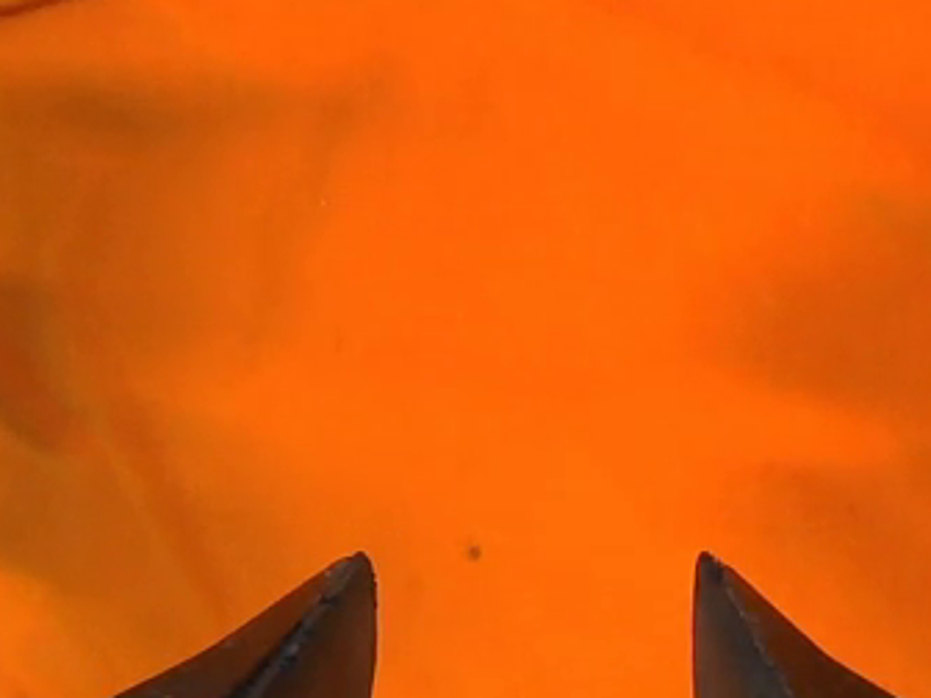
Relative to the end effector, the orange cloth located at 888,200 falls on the right.
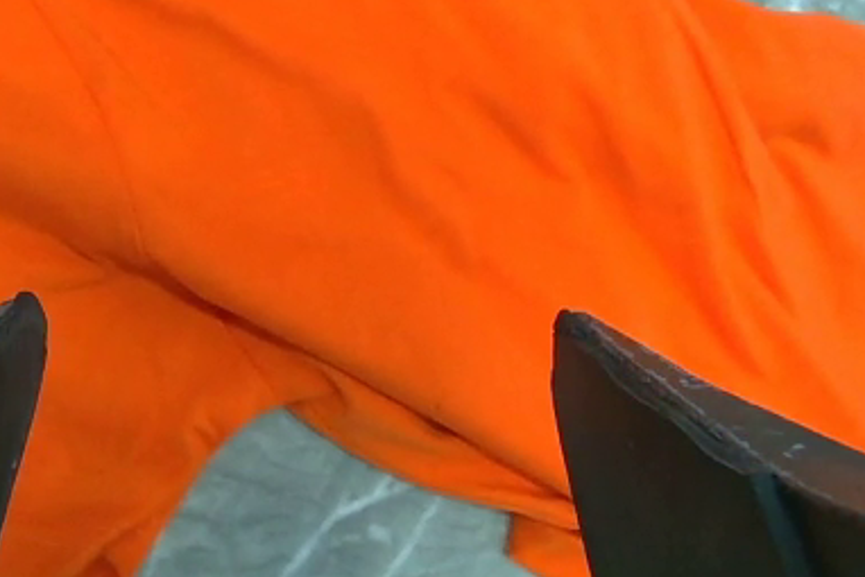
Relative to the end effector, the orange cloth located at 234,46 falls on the left.
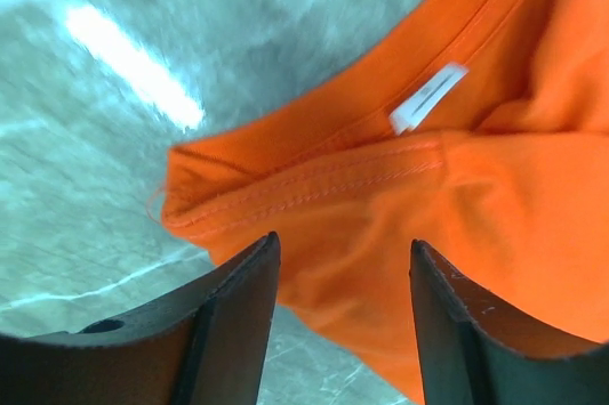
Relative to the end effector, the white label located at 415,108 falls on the right.
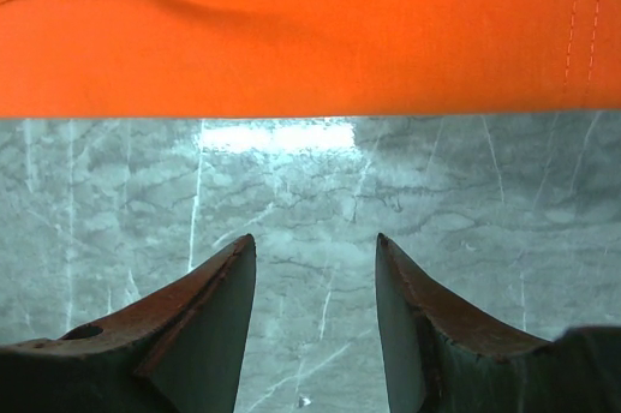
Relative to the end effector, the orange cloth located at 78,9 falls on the left.
